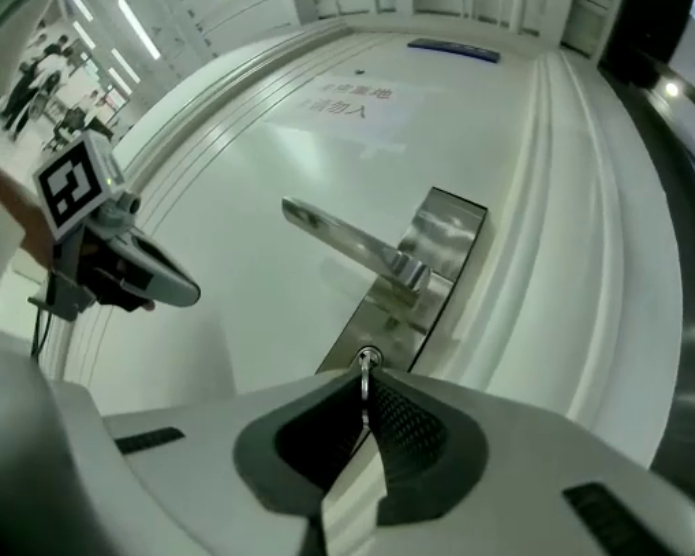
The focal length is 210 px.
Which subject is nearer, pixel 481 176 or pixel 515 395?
pixel 515 395

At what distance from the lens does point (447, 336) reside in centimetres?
15.4

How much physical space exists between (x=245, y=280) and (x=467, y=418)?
9.67 inches

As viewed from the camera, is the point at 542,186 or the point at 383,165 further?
the point at 383,165

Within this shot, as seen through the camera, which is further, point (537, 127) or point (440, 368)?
point (537, 127)

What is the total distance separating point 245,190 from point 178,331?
221 millimetres

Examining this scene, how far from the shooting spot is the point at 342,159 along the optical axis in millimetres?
265

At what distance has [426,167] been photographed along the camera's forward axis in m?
0.228

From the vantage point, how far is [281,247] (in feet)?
0.779

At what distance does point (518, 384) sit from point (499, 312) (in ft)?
0.177

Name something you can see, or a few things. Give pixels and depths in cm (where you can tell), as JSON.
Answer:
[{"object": "lever", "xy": [344, 239], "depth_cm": 14.1}, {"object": "small metal key", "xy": [366, 366]}]

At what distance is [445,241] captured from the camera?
0.601 ft

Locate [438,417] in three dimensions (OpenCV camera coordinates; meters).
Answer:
(0.030, 0.048, 0.058)

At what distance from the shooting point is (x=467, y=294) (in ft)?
0.532

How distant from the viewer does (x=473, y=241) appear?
0.176 m

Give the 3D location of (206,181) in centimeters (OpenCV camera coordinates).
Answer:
(-26.6, -17.7, 32.7)

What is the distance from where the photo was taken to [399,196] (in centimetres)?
22.3

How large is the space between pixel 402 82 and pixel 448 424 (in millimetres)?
528
